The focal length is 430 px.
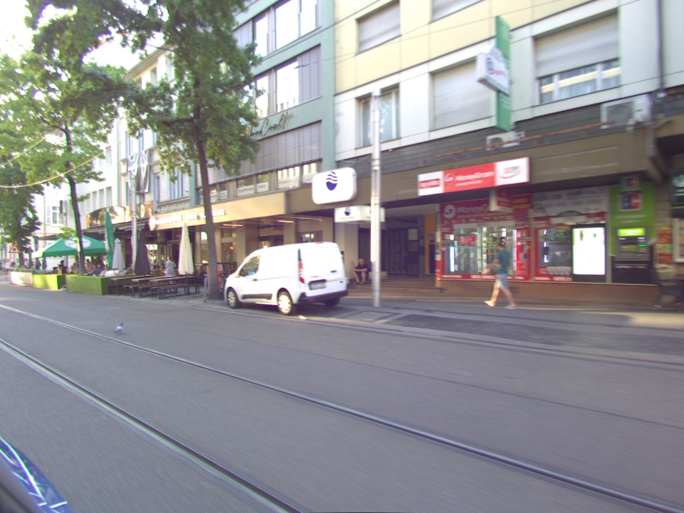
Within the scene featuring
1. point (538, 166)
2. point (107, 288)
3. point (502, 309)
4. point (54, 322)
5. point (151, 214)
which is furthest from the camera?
point (151, 214)

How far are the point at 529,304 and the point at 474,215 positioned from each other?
362cm

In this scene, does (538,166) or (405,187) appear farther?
(405,187)

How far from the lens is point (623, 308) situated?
923 cm

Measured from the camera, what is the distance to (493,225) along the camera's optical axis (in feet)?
41.8

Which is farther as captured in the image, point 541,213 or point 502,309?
point 541,213

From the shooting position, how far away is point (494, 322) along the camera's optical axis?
861cm

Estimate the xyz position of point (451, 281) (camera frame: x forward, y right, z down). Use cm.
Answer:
(1375, 358, 77)

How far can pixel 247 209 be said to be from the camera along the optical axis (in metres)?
17.2

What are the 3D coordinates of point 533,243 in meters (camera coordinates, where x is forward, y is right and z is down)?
(11.91, 5.46, -0.36)

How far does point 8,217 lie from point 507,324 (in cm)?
3850

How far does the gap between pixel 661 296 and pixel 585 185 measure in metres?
3.21

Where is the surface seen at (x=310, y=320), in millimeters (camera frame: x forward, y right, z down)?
(10331, -744, 1494)

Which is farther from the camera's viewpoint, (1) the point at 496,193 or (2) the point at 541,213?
(2) the point at 541,213

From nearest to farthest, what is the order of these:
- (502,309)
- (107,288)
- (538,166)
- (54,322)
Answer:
(538,166) < (502,309) < (54,322) < (107,288)

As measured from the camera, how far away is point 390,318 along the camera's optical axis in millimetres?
9879

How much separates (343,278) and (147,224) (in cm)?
1653

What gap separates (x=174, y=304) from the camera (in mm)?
15082

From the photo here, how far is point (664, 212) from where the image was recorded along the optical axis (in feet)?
32.1

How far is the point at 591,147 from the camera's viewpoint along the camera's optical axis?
343 inches

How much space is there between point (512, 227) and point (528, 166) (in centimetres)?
569

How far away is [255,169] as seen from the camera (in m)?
20.9

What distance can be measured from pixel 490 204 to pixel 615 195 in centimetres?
334
